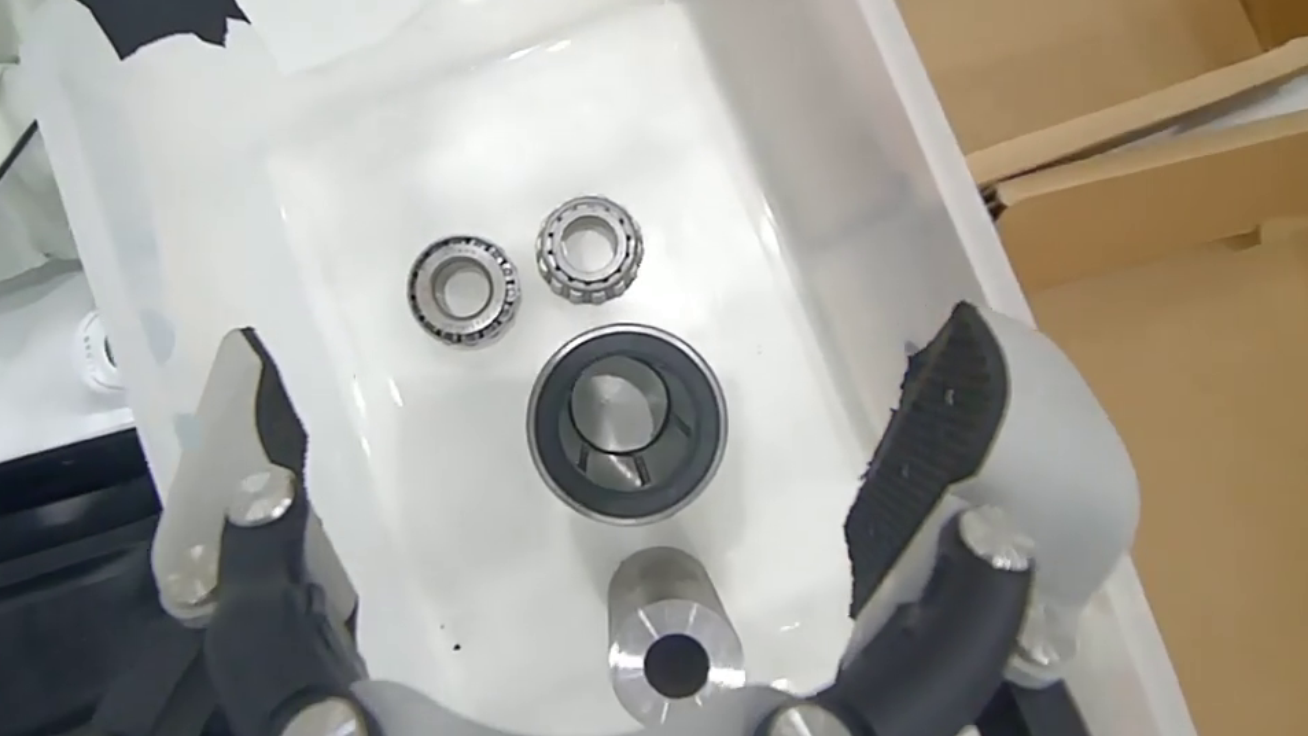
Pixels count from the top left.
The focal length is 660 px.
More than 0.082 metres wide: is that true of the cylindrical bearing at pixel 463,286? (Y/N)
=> N
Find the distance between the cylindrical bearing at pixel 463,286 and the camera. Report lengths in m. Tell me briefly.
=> Estimated at 0.233 metres.
